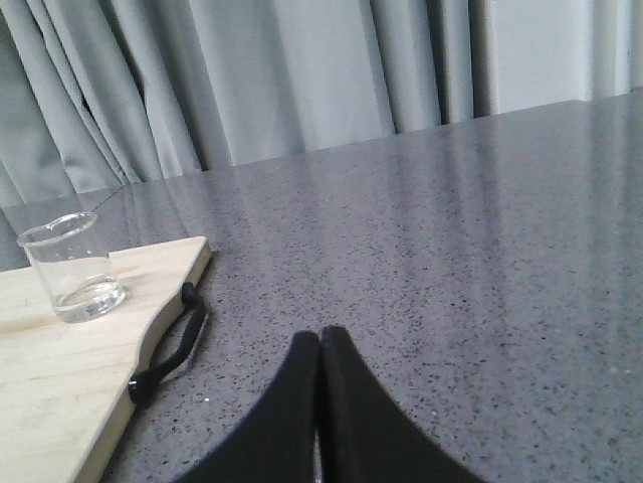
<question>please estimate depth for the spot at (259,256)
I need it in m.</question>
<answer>0.415 m.</answer>
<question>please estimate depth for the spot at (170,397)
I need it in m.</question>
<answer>0.265 m.</answer>
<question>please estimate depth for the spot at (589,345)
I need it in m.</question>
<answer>0.239 m.</answer>
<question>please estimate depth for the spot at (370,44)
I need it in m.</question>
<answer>0.673 m.</answer>
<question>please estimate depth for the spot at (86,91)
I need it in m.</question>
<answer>0.686 m.</answer>
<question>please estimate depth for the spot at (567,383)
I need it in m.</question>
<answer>0.220 m.</answer>
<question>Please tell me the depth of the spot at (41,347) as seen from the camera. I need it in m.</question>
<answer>0.307 m.</answer>
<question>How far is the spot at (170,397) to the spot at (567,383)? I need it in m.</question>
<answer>0.196 m.</answer>
